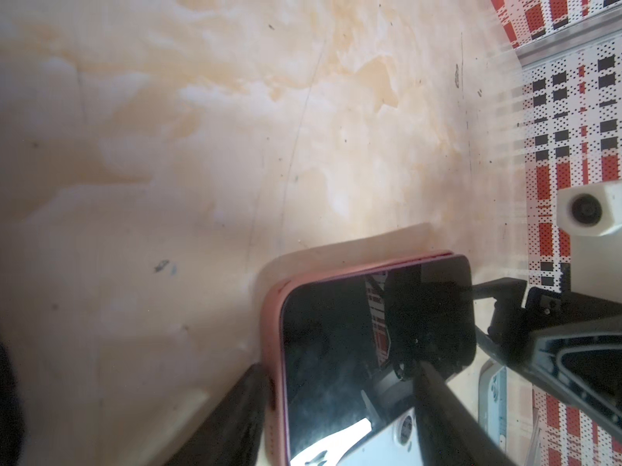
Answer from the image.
Compute the norm of the vector from the spot at pixel (476, 219) to the pink phone case at (273, 322).
Options: 26.9 cm | 16.4 cm
=> 26.9 cm
Which of these two is further from the camera: the spot at pixel (363, 390), the pink phone case at (273, 322)?
Options: the pink phone case at (273, 322) | the spot at pixel (363, 390)
=> the spot at pixel (363, 390)
Is the spot at pixel (379, 448) in excess of 9.2 cm from the lens?
Options: No | Yes
=> Yes
What depth does the camera see the spot at pixel (145, 399) at?
Options: 2.0 cm | 1.0 cm | 7.9 cm | 4.0 cm
=> 7.9 cm
